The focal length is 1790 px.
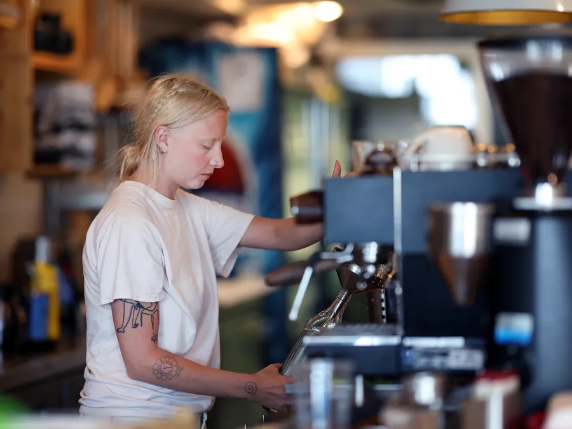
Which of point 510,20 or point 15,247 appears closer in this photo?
point 510,20

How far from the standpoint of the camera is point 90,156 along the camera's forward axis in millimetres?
7774

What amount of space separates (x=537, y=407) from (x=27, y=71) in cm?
444

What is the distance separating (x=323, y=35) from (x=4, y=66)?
7.66 metres

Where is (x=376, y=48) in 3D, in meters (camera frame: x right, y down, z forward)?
(0.82, -1.50, 16.21)

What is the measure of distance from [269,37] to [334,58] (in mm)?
4539

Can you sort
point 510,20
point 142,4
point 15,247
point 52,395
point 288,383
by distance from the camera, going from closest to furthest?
point 288,383 < point 510,20 < point 52,395 < point 15,247 < point 142,4

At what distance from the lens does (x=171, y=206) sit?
438 centimetres

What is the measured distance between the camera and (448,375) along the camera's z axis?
3.12m

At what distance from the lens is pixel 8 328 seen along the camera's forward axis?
6.41 meters

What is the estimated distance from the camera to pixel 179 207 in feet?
14.8

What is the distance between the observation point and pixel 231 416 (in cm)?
883

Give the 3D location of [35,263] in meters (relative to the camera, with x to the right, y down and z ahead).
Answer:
(-0.94, 0.18, 6.76)

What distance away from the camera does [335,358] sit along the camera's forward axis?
10.7 ft

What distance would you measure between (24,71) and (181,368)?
3.28 meters

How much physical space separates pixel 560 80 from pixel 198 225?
183 cm

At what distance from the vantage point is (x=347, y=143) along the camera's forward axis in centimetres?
1698

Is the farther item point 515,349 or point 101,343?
point 101,343

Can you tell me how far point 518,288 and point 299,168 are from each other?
10712mm

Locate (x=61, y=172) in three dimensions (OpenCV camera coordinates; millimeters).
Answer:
(-957, -179, 7662)

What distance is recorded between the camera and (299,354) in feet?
12.2

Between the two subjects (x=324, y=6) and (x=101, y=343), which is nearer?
(x=101, y=343)

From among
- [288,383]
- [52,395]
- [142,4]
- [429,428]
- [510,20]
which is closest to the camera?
[429,428]
